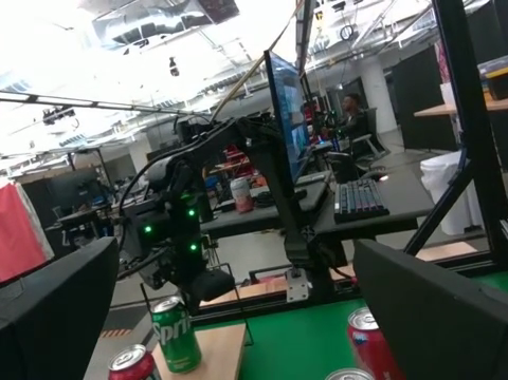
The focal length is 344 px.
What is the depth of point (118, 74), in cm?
483.4
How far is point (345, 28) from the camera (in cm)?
451.8
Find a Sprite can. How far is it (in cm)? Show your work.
Pixel: (175, 332)
Endpoints: (158, 340), (193, 329)
Size in pixels = √((193 − 158)² + (340 − 329)²) = 37 px
Physical size ≈ 6.2 cm
Depth = focal length × physical size ÷ size in pixels = 344 × 6.2 ÷ 37 = 57.6 cm
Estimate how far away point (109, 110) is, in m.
4.892
